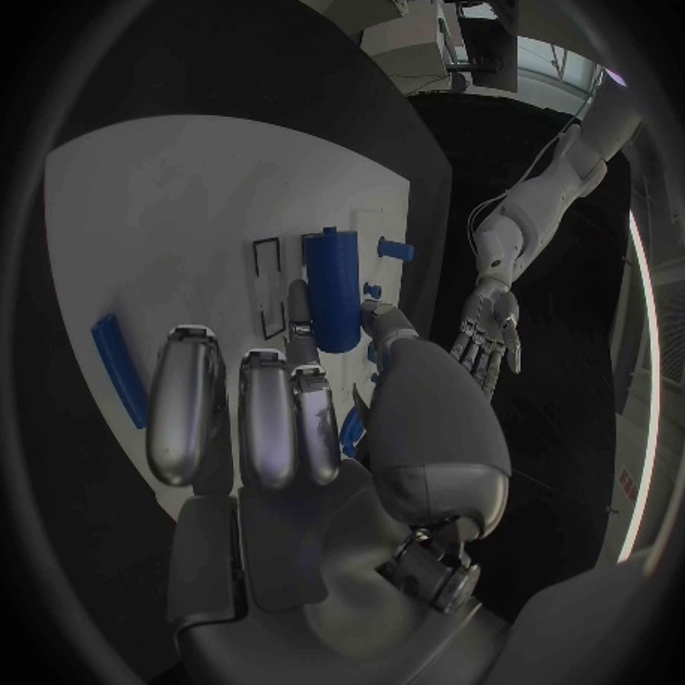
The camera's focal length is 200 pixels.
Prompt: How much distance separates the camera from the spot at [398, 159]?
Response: 0.243 m.

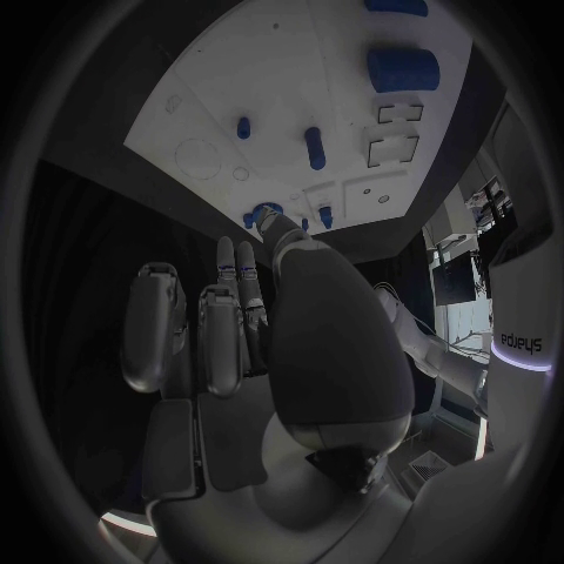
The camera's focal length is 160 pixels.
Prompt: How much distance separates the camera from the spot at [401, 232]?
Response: 0.403 m.

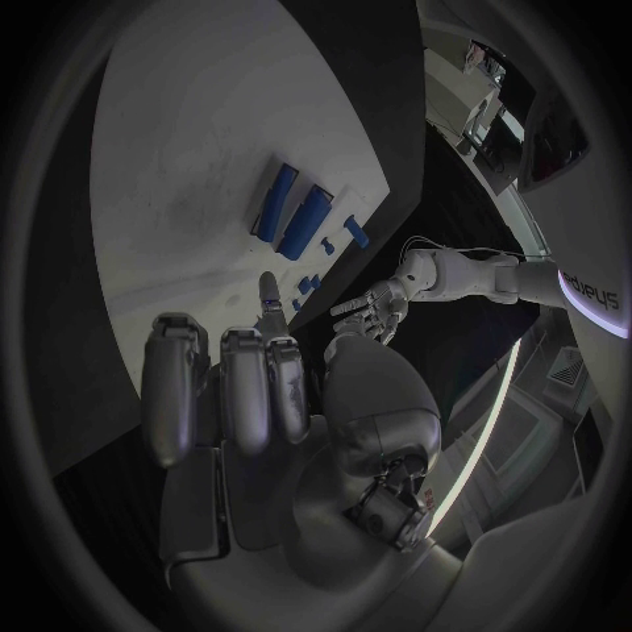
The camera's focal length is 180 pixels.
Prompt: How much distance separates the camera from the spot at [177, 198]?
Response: 0.093 m.

